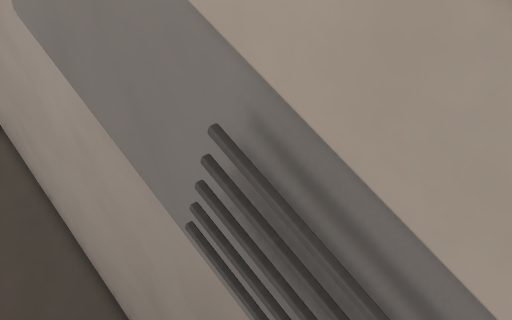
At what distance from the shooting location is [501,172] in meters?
0.199

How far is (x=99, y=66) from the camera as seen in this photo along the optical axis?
0.532m

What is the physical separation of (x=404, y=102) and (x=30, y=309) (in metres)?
1.336

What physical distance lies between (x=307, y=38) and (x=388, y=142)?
69 millimetres

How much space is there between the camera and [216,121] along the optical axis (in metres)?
0.385

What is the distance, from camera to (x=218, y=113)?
377 mm

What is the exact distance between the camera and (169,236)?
0.736m

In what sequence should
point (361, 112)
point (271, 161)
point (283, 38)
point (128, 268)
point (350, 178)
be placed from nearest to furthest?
point (361, 112) → point (283, 38) → point (350, 178) → point (271, 161) → point (128, 268)

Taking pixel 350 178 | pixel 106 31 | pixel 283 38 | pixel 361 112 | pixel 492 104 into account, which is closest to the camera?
pixel 492 104

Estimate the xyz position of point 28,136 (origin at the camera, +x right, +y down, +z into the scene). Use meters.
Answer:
(-0.614, -0.063, 1.284)

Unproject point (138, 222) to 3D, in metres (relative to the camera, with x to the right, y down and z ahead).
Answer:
(-0.206, 0.110, 0.833)

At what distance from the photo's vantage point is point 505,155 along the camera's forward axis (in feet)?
0.638

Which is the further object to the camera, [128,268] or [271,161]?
[128,268]

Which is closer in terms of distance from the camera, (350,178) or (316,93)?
(316,93)

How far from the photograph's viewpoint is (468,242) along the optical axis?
0.229 metres

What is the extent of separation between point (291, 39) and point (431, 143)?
94 millimetres

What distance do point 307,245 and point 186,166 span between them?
8.59 inches

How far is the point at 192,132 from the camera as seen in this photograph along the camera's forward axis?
42.7 centimetres

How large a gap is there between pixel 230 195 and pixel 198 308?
512 millimetres

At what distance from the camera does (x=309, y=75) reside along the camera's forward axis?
10.34 inches

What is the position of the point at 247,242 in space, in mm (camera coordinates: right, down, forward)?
(-6, 60, 347)

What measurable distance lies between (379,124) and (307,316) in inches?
6.06

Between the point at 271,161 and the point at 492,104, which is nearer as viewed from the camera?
the point at 492,104
